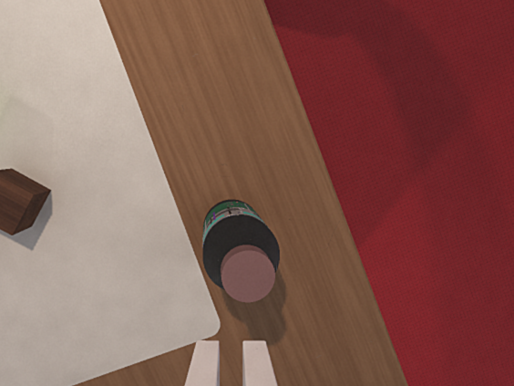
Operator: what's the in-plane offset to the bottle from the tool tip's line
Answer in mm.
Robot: right by 5, up by 5
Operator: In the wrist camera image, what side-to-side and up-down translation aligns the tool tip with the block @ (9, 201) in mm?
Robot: left by 173, up by 19
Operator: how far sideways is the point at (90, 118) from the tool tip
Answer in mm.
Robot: left by 120
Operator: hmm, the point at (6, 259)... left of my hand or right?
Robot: left
